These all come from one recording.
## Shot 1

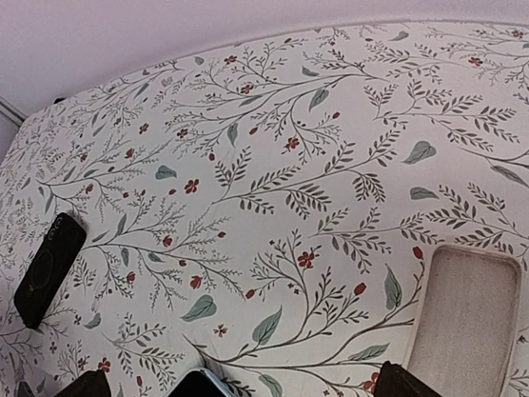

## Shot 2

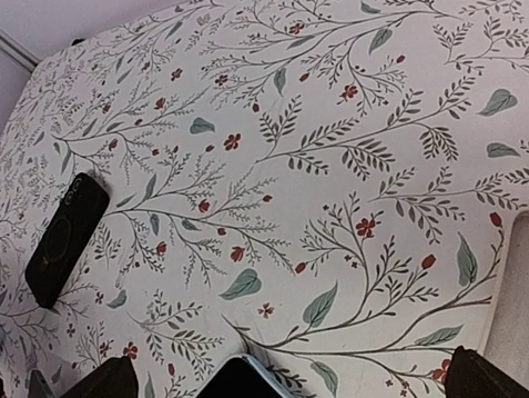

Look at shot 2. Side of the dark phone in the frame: left.
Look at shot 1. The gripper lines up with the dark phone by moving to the left.
